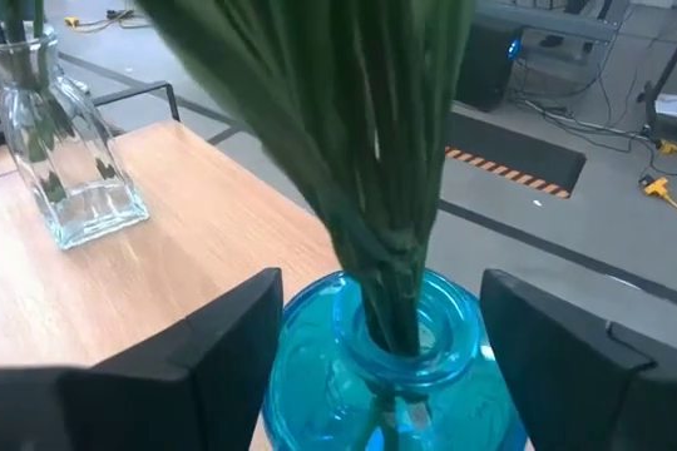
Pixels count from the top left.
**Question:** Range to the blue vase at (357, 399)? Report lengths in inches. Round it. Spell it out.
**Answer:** four inches

